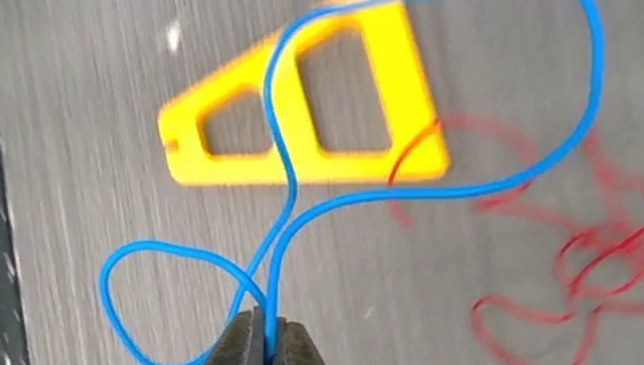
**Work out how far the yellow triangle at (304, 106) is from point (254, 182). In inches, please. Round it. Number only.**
2

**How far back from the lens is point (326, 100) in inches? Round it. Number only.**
13

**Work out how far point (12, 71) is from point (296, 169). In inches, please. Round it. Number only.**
6

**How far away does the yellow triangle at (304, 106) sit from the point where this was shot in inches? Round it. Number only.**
13

